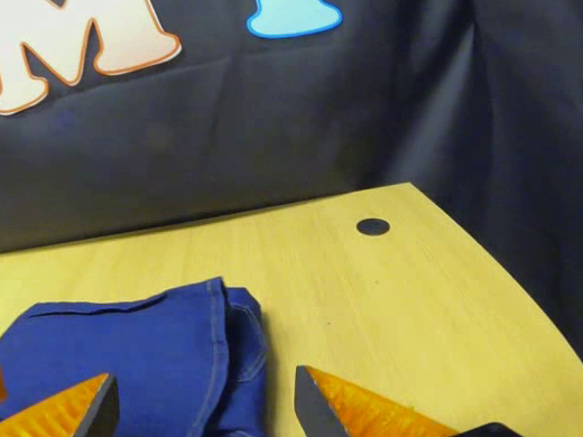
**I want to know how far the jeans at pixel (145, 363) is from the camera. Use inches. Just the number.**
12.3

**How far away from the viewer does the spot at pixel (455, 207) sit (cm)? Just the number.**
80.5

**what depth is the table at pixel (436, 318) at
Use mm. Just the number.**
393

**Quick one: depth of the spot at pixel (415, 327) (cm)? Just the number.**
38.6

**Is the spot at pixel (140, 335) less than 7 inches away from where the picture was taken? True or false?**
False

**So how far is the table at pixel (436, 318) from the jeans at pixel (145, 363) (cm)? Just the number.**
33.3

